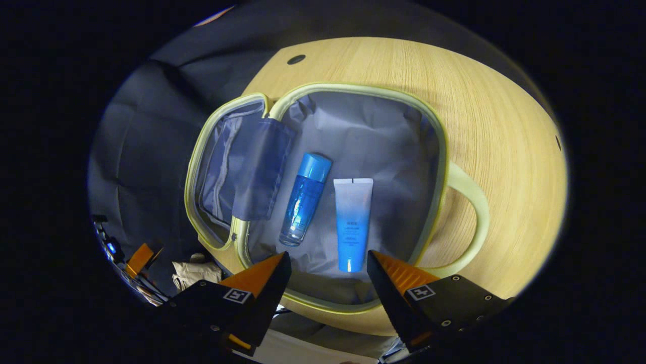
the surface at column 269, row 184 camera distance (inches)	9.3
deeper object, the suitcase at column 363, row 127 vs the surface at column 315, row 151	surface at column 315, row 151
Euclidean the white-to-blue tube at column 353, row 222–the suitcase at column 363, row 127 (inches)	5.9
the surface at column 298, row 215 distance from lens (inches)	8.3
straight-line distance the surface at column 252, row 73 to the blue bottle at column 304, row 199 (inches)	24.9
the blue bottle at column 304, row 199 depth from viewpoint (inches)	8.5
